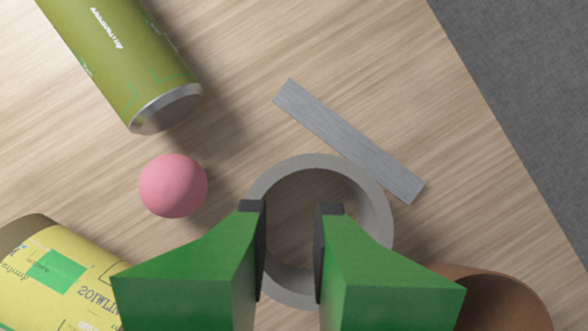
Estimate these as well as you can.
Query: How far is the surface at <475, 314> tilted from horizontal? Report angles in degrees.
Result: 77 degrees
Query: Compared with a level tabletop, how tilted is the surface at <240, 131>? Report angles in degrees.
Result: 0 degrees
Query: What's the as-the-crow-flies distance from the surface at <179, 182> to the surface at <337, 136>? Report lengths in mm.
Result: 113 mm
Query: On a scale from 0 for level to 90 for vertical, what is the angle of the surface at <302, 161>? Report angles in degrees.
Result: 0 degrees
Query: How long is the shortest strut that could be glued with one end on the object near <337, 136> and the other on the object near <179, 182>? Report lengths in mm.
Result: 68 mm
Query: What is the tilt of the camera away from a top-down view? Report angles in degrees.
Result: 3 degrees
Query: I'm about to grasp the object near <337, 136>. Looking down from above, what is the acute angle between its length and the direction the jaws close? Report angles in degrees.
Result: 35 degrees
